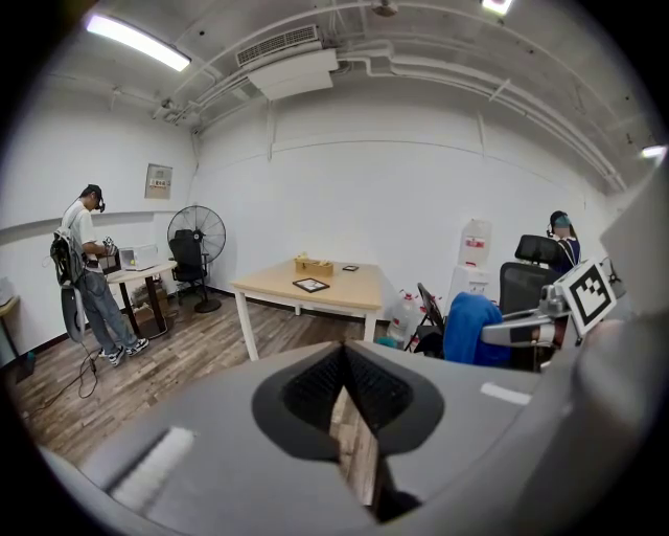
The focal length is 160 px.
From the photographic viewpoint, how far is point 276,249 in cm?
195.4

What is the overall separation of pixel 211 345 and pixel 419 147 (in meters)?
2.930

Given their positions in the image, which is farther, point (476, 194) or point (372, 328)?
point (476, 194)

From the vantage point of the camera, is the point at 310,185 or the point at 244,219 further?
the point at 244,219

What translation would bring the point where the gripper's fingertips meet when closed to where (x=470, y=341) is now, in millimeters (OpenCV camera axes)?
(175, 49, 55)

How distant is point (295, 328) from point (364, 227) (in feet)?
4.449

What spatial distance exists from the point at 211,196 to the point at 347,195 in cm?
224.4

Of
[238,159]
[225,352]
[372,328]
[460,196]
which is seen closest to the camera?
[372,328]

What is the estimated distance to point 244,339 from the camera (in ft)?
4.575

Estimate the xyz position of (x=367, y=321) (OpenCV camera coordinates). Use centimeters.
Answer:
(16.7, 29.9, 82.3)

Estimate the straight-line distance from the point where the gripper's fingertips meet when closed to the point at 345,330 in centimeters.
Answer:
175.6

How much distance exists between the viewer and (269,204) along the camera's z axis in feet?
6.076

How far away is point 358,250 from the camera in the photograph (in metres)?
1.700

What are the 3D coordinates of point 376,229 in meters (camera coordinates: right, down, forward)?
(0.422, -0.393, 1.609)

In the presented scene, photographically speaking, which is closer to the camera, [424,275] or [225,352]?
[225,352]

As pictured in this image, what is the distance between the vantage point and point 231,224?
2.061m

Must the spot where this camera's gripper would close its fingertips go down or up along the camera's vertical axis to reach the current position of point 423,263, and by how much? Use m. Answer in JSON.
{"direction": "up", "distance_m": 0.093}

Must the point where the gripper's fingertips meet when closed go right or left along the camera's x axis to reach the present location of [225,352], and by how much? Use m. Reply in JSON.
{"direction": "left", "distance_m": 1.039}

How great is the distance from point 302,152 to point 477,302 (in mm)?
2109

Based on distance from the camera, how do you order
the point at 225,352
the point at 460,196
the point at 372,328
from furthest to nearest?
1. the point at 460,196
2. the point at 225,352
3. the point at 372,328

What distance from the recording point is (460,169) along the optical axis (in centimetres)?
126.2

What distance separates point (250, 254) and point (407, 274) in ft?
6.750

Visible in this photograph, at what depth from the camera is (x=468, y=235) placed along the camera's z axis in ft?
4.197

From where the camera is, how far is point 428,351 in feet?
2.933

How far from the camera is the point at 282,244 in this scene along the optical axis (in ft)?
6.286

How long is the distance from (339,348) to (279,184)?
6.913ft

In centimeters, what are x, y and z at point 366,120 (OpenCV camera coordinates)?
(33.2, -163.9, 137.8)
